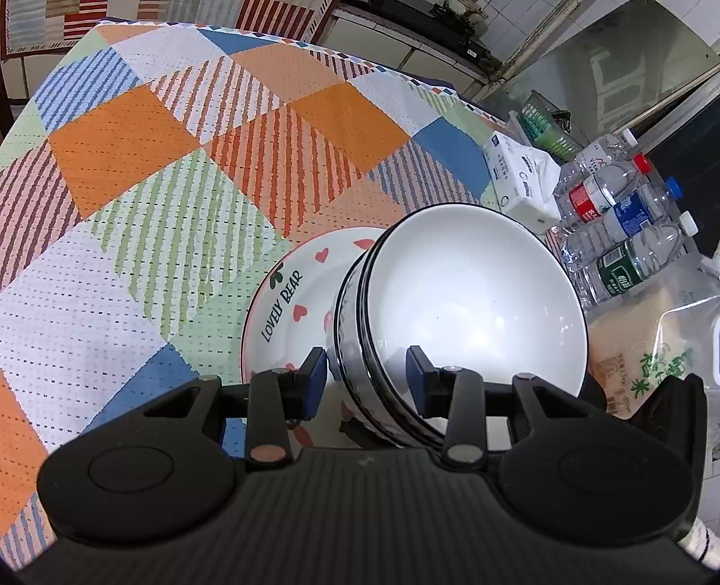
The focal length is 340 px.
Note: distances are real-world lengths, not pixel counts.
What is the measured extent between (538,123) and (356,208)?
0.390m

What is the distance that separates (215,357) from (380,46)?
1.250 m

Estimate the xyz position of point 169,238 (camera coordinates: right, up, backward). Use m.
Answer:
(-0.143, 0.030, -0.217)

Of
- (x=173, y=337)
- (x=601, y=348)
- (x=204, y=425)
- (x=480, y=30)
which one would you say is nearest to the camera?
(x=204, y=425)

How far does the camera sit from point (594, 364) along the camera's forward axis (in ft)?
1.220

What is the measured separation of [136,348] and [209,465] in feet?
0.563

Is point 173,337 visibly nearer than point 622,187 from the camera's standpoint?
Yes

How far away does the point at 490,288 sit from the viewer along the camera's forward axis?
0.177 m

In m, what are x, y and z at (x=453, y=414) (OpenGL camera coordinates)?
(0.022, -0.033, -0.075)

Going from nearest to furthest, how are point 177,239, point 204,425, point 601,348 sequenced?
1. point 204,425
2. point 177,239
3. point 601,348

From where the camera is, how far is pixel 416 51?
3.518ft

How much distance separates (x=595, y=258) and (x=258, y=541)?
505 millimetres

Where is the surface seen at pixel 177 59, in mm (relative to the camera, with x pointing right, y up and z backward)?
(-222, 262, -291)

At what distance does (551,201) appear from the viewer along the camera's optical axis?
418mm

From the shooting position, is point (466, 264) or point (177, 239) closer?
point (466, 264)

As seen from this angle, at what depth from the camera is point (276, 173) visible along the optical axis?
0.287 metres

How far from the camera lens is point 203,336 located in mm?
203

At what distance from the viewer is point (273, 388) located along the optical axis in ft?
0.296

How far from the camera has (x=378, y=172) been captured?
1.140 feet

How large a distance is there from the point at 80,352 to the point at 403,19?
53.10 inches

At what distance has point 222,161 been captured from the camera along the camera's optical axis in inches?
10.46

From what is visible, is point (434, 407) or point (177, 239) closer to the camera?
point (434, 407)

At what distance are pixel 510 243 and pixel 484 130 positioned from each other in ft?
1.498
